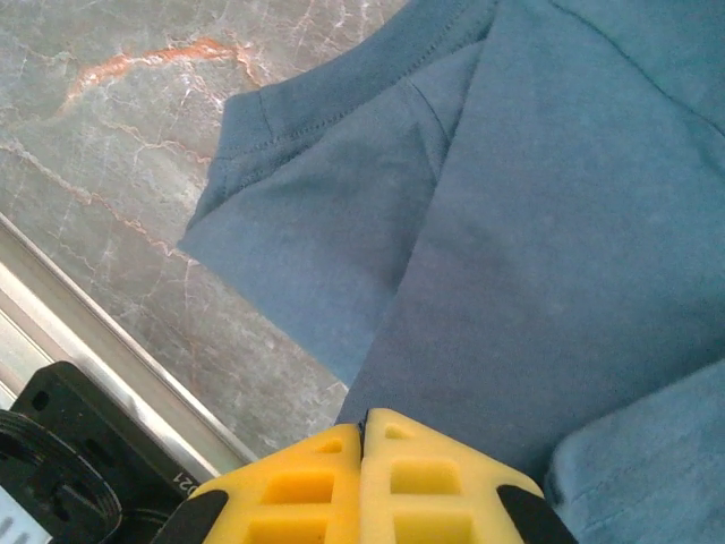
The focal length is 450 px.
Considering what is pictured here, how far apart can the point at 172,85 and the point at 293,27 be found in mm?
51

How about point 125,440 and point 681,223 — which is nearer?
point 681,223

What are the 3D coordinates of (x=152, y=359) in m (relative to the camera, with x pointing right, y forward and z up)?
(-0.087, 0.189, -0.037)

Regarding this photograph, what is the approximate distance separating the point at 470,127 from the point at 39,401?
0.212 metres

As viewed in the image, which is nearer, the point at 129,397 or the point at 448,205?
the point at 448,205

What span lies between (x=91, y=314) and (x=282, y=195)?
0.111 meters

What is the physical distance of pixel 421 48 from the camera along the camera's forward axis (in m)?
0.144

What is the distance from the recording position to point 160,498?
18.9cm

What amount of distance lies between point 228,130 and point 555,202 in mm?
109

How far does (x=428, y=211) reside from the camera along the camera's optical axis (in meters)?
0.142

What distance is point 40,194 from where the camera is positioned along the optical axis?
0.186 meters

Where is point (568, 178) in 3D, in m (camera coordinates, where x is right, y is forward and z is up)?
(0.066, 0.138, 0.029)

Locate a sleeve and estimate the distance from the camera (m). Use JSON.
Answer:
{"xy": [317, 215], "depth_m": 0.148}

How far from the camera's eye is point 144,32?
165 mm

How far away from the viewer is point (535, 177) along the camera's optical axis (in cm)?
13.8

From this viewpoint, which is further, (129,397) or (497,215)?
(129,397)

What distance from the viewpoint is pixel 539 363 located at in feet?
0.486

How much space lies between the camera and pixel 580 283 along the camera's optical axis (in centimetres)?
14.3
